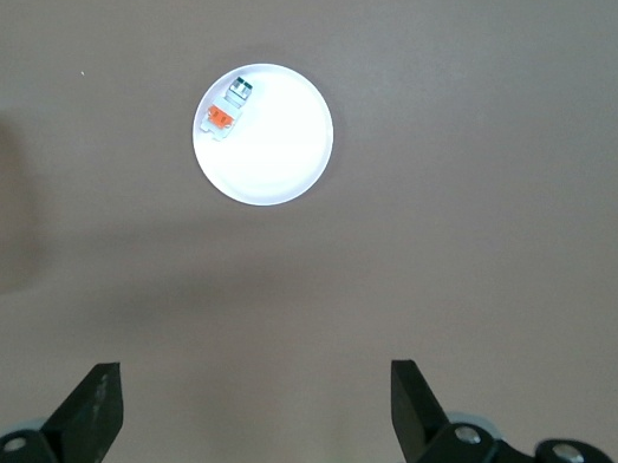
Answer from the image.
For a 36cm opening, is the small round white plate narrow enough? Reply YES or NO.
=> YES.
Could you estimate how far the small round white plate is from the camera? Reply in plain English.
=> Approximately 61.9cm.
